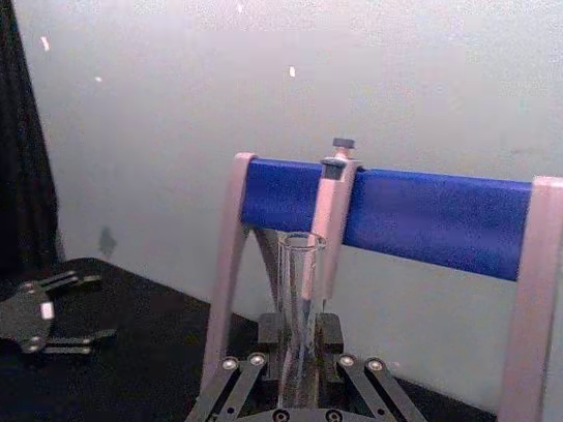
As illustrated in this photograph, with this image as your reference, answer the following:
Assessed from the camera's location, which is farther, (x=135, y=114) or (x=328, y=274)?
(x=135, y=114)

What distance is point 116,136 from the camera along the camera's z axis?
29.29 inches

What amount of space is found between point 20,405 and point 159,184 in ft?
1.214

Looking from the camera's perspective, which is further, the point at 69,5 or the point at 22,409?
the point at 69,5

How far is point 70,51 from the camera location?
771 millimetres

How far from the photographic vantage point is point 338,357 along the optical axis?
14.1 cm

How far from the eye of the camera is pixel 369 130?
451 millimetres

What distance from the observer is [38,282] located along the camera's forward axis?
0.414 metres

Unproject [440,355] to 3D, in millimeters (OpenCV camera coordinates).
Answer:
(178, 162, 460)

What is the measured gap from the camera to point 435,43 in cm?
39.1

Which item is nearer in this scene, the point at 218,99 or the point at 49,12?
the point at 218,99

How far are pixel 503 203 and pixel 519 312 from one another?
0.073m

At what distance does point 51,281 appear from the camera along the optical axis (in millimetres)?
421

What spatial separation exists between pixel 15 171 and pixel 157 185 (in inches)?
16.06

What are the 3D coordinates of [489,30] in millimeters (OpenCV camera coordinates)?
(188, -164, 361)

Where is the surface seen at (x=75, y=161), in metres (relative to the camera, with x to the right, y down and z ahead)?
(-0.436, -0.104, 0.851)

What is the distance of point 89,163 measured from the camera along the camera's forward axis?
0.820 meters

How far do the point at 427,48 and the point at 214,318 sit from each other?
352mm

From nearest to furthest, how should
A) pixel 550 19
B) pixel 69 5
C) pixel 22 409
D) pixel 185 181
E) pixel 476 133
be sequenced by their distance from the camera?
pixel 550 19 → pixel 476 133 → pixel 22 409 → pixel 185 181 → pixel 69 5

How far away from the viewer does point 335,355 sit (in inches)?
5.62

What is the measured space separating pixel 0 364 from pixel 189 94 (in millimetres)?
441

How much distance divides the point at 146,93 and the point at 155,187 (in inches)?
6.30

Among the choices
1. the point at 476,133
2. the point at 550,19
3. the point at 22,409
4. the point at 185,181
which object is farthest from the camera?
the point at 185,181
